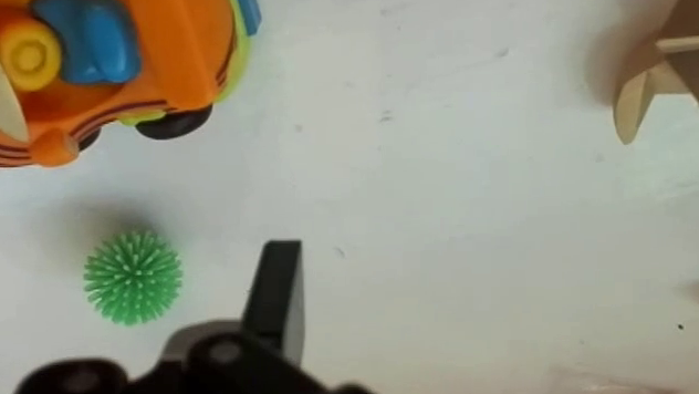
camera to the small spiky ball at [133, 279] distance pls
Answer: Roughly 12.9 in
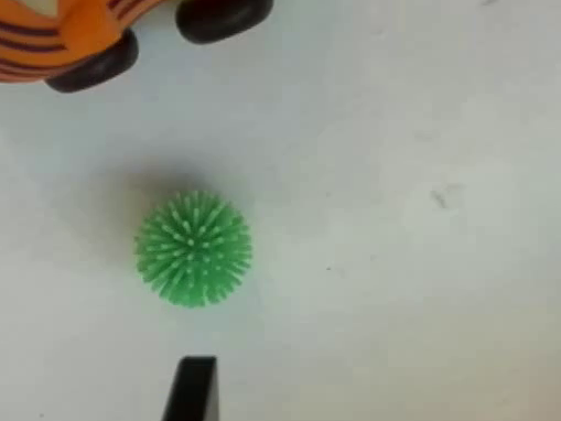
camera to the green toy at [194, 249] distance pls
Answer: Roughly 10.1 in
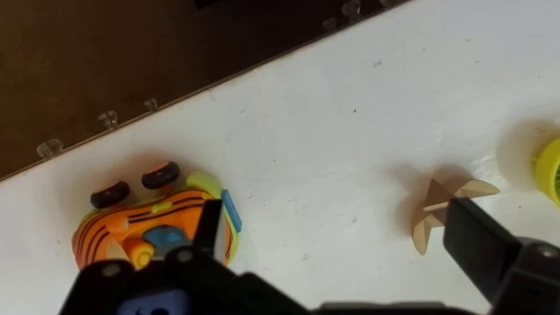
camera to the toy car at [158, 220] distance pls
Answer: Roughly 11.0 in
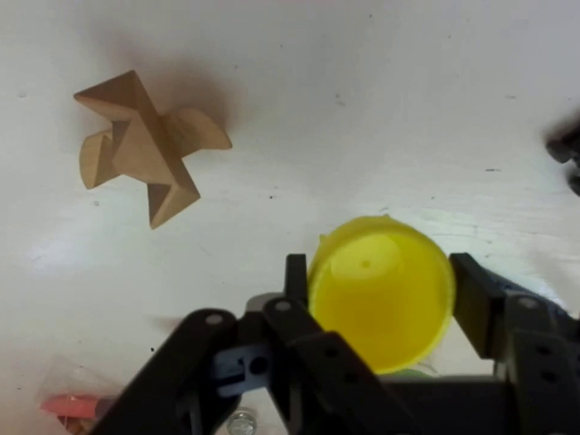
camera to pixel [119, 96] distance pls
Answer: Roughly 7.3 in
